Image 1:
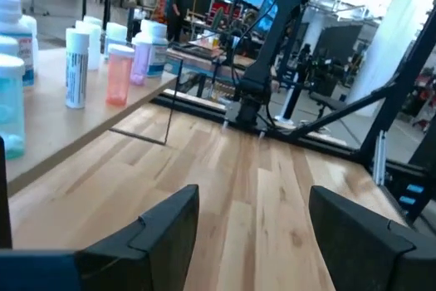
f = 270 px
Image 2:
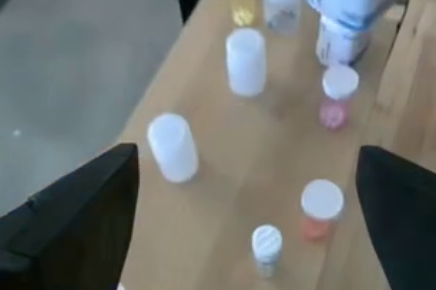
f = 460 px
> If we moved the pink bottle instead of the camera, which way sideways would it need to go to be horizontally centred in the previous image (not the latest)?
right
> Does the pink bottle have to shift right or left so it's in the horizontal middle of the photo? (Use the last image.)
left
